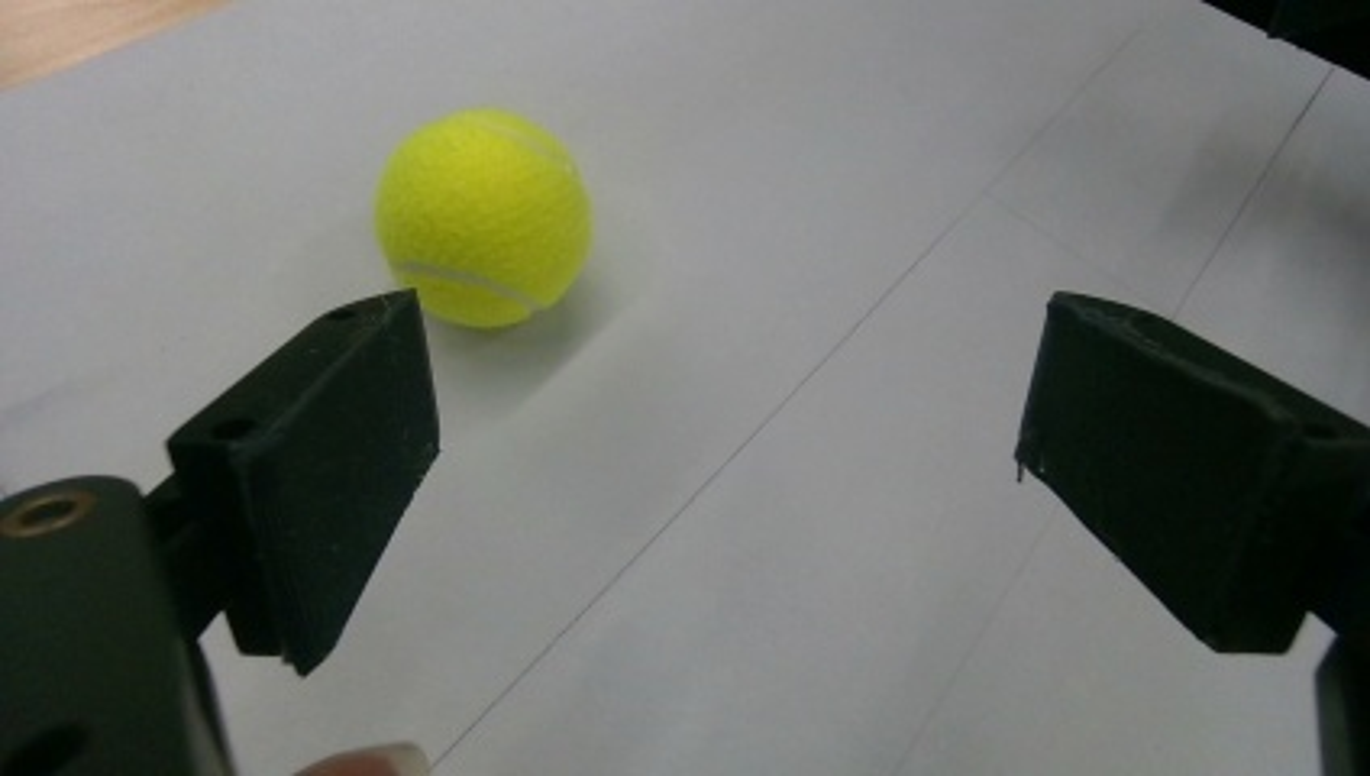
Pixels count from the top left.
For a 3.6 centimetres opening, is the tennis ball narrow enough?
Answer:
Nope
